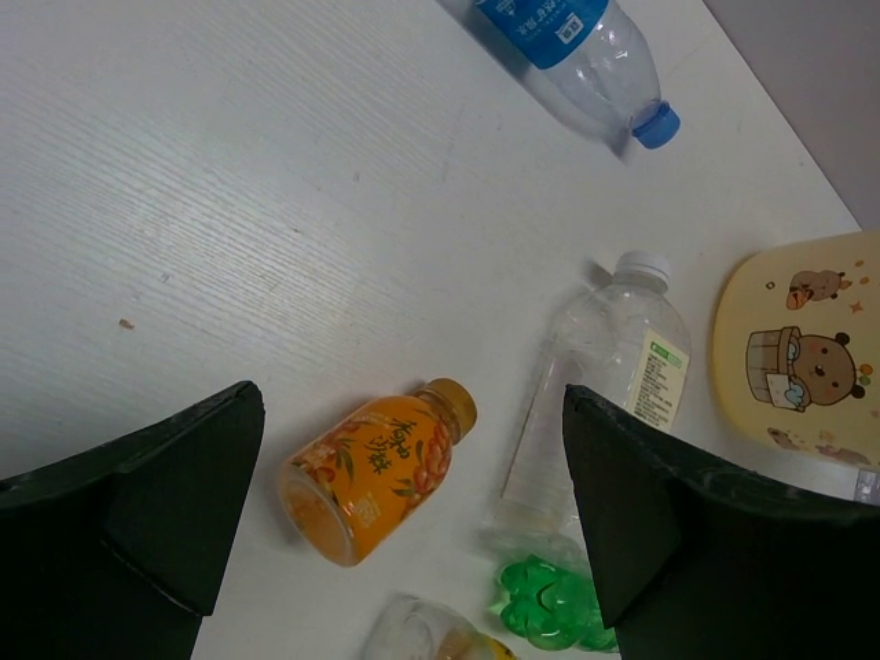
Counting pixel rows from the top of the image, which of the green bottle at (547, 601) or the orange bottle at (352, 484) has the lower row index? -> The orange bottle.
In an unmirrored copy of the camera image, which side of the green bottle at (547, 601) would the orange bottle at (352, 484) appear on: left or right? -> Left.
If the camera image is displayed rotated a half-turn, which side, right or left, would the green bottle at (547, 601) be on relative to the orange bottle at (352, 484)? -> Left.
